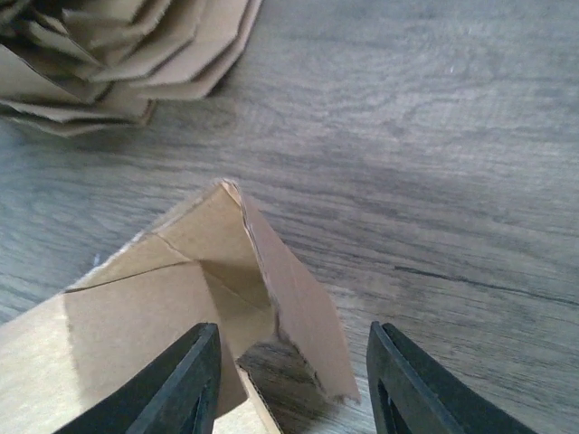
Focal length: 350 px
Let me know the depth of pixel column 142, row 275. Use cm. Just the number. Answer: 10.5
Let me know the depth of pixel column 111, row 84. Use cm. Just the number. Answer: 27.2
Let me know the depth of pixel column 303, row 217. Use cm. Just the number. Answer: 19.7
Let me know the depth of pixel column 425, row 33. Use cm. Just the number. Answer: 21.1
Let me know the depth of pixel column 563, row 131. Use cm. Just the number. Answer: 16.9
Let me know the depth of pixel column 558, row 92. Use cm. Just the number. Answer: 17.6
